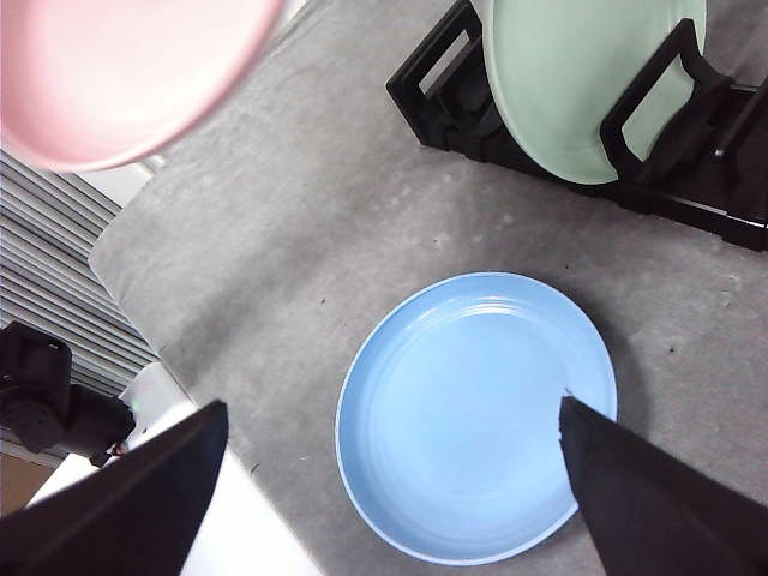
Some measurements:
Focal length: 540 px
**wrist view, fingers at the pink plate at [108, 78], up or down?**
Up

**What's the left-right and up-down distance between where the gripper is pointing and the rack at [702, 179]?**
Right: 20.9 centimetres, up: 0.6 centimetres

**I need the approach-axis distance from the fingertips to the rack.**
26.6 centimetres

